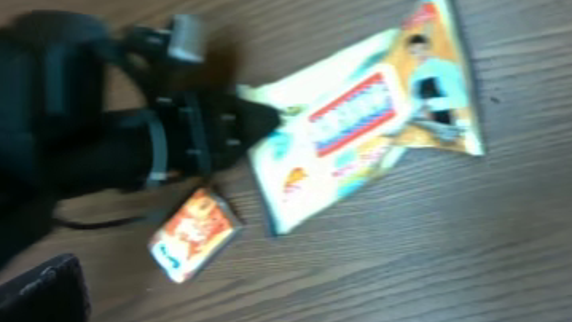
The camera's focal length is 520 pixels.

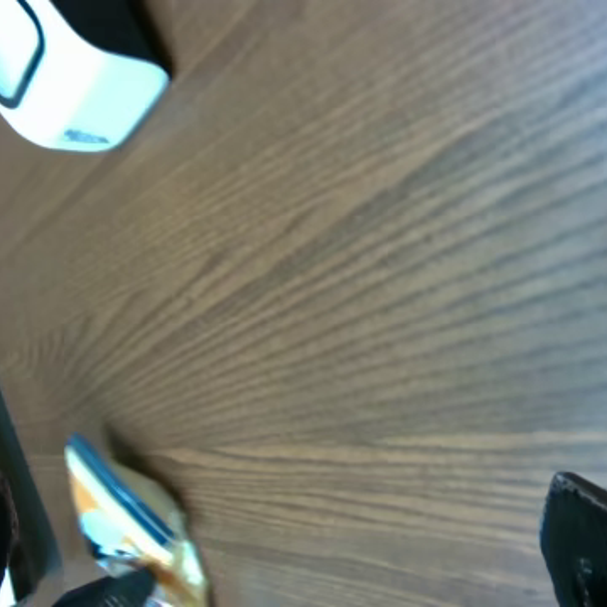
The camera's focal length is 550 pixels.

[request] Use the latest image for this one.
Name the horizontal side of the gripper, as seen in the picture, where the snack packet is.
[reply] left
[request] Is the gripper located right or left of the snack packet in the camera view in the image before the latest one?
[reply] left
